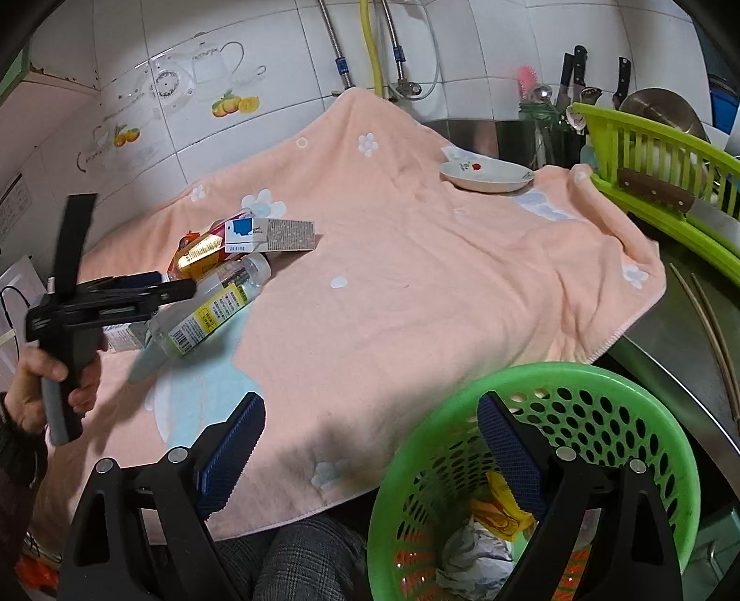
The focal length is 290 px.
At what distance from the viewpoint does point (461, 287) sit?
260mm

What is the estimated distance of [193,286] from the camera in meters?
0.23

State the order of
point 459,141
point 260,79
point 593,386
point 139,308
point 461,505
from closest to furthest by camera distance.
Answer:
point 139,308 < point 593,386 < point 461,505 < point 260,79 < point 459,141

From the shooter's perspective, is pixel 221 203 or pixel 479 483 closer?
pixel 479 483

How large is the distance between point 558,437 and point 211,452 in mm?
320

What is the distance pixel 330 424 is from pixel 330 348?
0.227 ft

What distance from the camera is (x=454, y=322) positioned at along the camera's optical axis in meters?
0.23

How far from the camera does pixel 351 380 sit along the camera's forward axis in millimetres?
207

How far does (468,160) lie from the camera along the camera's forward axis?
21.53 inches

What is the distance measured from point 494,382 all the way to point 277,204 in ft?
1.68

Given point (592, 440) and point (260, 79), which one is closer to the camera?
point (592, 440)

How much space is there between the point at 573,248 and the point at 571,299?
9.1 cm

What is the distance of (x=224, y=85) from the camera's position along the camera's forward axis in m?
0.42

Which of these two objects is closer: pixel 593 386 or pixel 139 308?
pixel 139 308

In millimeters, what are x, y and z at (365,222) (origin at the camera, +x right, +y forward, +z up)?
(-6, 428, 118)

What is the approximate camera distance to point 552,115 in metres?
0.42

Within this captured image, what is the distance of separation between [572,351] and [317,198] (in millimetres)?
491

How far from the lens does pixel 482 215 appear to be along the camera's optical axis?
0.37 meters

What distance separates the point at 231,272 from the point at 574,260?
0.38 metres

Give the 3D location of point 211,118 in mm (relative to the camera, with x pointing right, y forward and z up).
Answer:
(-318, 443, 376)

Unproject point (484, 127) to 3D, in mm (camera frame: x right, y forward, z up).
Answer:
(265, 554, 406)

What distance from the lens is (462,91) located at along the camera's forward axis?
552 mm

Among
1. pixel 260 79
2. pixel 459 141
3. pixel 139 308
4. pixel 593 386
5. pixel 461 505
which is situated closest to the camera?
pixel 139 308
